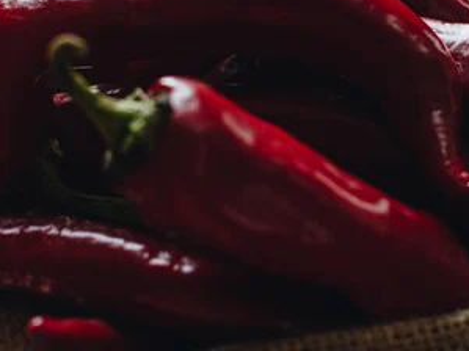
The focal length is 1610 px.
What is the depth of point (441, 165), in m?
0.399
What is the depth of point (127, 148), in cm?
36.2
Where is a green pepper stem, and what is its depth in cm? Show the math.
Location: (105, 110)
Edge pixels: (50, 43), (151, 149)
Size in the image = √((151 − 50)² + (149 − 43)²) = 146 px
Actual size ≈ 3.3 cm
Distance from the camera = focal length × actual size ÷ size in the image = 1610 × 3.3 ÷ 146 = 36.4 cm
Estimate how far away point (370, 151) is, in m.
0.411
